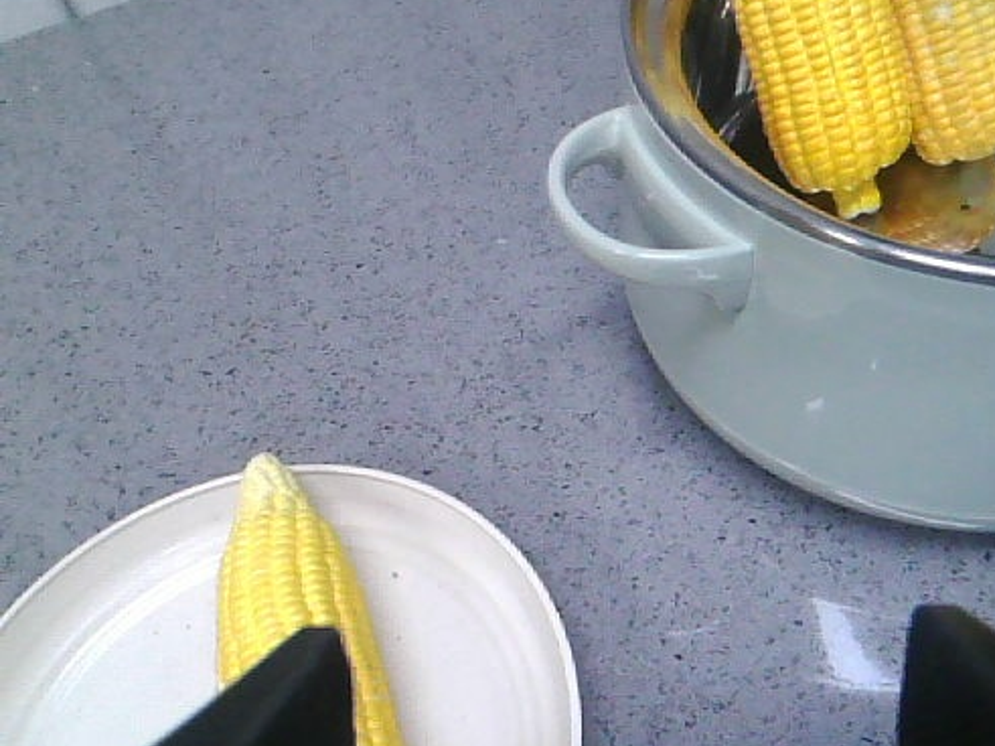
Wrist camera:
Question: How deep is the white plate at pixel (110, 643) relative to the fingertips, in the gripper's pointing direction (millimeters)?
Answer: 189 millimeters along the approach axis.

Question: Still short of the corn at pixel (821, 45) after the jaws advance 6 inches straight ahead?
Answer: yes

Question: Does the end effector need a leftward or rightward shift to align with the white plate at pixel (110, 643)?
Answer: Left, I think.

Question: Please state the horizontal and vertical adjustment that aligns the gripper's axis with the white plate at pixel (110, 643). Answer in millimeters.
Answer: The gripper should go 167 millimeters to the left and 117 millimeters down.

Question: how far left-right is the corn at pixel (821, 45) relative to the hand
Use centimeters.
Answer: Maybe 6.9 centimeters to the right.

